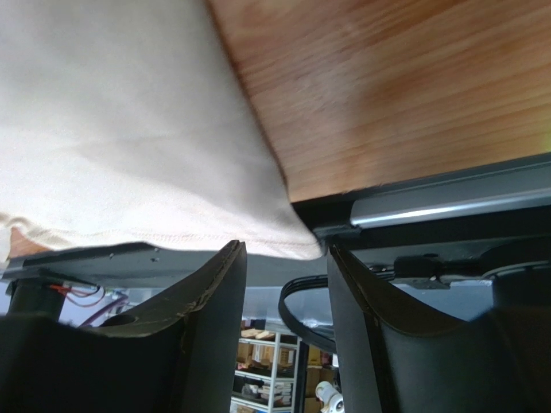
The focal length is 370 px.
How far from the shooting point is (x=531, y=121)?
82 millimetres

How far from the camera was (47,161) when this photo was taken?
5.42 inches

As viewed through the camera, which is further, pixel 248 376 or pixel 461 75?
pixel 248 376

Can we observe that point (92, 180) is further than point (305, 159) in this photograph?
Yes

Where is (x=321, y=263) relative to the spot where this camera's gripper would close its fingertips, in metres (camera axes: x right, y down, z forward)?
(0.023, 0.015, 0.061)

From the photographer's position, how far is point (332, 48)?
69 millimetres

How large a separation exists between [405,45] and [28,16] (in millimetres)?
72

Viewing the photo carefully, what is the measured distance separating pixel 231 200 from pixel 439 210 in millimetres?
77

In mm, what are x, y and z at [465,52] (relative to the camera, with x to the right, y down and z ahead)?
(35, -28, 66)

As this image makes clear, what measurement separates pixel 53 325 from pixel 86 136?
95 millimetres

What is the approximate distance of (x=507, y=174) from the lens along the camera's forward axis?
0.110 metres

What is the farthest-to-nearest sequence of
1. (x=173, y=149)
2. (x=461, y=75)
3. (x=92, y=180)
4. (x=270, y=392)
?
(x=270, y=392) → (x=92, y=180) → (x=173, y=149) → (x=461, y=75)

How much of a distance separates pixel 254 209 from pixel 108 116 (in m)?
0.065

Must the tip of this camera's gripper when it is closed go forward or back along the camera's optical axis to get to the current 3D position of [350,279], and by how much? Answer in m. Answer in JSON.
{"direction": "back", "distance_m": 0.049}

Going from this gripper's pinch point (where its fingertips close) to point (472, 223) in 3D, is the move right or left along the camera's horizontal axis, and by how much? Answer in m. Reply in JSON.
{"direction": "right", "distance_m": 0.070}

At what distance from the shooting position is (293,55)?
0.239 feet

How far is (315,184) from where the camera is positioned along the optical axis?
0.425 ft

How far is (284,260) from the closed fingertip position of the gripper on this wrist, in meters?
0.074

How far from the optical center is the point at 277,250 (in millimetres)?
195

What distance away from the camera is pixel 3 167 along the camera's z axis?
0.149 meters

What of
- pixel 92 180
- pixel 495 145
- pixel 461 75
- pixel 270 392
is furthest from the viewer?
pixel 270 392

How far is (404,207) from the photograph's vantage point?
137 millimetres

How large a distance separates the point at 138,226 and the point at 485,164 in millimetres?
167

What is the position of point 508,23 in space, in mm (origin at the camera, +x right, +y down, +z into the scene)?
(38, -30, 59)

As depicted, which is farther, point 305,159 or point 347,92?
point 305,159

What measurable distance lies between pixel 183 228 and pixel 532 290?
0.154 m

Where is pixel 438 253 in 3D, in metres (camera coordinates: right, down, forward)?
(0.071, 0.020, 0.157)
